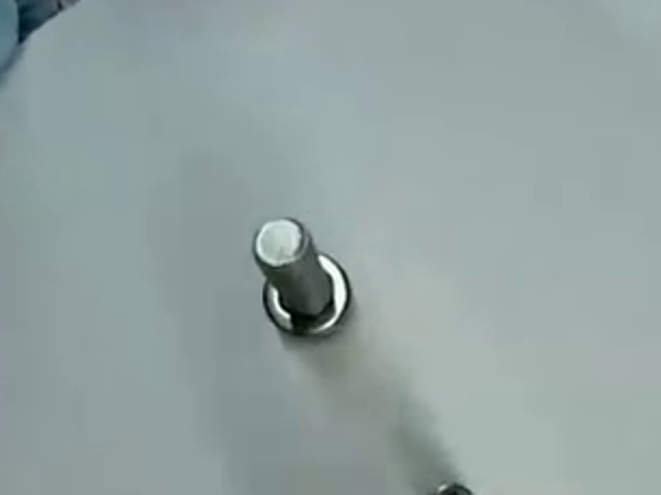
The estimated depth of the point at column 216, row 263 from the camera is 21.7 cm.
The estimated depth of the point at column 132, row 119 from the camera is 27.1 cm.
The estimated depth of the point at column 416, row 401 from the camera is 17.7 cm.
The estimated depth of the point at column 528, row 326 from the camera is 18.3 cm.
